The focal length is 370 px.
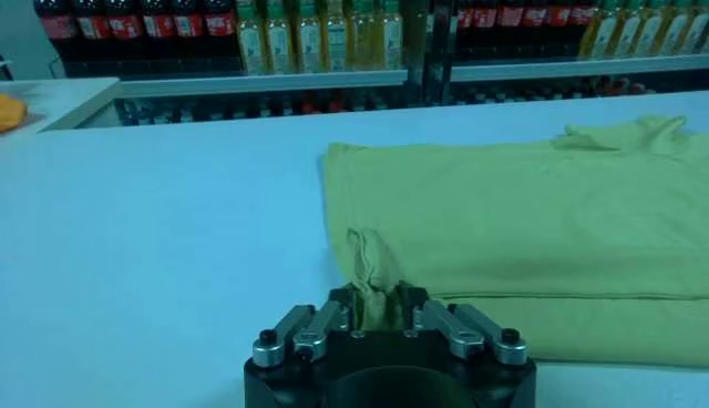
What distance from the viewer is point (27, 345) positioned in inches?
10.98

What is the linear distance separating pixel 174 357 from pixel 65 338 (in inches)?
3.85

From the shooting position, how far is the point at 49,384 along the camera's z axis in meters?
0.250

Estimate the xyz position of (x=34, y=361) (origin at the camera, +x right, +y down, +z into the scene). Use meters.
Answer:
(-0.234, 0.111, 0.265)

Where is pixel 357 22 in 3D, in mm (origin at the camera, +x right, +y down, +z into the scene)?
(8, -575, 1120)

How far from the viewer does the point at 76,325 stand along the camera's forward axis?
0.961 feet

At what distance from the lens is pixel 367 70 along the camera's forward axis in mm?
1153

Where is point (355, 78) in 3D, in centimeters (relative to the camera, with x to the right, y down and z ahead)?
(0.1, -41.2, 114.4)

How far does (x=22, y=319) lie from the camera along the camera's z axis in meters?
0.302

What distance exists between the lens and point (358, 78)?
1145mm

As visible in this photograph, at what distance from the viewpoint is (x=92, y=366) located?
26.0 cm

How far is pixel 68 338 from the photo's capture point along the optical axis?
0.283m

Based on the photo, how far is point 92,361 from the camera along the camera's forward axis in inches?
10.34
